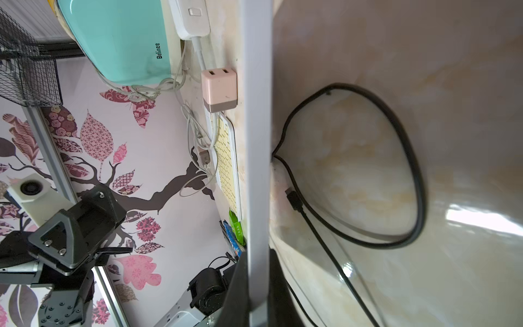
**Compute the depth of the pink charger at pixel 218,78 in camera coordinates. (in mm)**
222 mm.

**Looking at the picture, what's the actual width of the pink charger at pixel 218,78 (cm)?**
4.4 cm.

